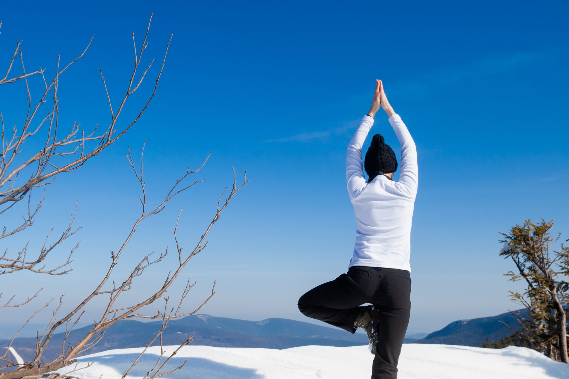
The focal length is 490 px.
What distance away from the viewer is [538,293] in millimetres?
9474

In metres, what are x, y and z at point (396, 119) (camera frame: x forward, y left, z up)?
(3.98, -0.83, 0.52)

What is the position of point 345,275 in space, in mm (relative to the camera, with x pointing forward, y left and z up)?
(3693, -431, -641)

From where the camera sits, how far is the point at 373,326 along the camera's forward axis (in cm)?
389

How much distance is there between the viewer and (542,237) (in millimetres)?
9289

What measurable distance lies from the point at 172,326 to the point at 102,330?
1.70 metres

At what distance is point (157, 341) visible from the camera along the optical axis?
5774 mm

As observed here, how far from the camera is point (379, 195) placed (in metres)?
3.69

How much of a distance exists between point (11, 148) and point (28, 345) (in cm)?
153

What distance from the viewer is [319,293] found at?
377 cm

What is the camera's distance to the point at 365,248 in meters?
3.68

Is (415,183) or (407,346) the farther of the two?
(407,346)

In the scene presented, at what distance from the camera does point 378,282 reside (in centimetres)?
357

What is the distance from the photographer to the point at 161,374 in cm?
419

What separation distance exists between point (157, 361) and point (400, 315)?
8.08ft

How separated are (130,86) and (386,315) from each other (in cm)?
235

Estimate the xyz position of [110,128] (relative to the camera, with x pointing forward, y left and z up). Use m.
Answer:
(2.84, 1.03, 0.36)

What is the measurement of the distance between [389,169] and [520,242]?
6430 mm

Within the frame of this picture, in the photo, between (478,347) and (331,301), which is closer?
(331,301)

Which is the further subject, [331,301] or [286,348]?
[286,348]

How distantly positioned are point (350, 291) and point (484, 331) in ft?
52.2
